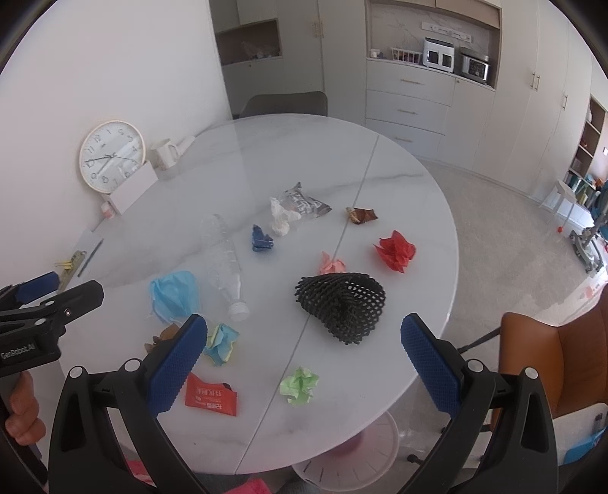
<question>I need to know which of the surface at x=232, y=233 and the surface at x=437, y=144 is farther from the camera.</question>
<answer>surface at x=437, y=144</answer>
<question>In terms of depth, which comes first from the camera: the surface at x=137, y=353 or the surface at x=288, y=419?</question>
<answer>surface at x=288, y=419</answer>
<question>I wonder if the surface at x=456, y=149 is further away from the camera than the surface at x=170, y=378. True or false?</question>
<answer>true</answer>
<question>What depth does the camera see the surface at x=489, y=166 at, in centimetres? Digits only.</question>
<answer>169.0</answer>
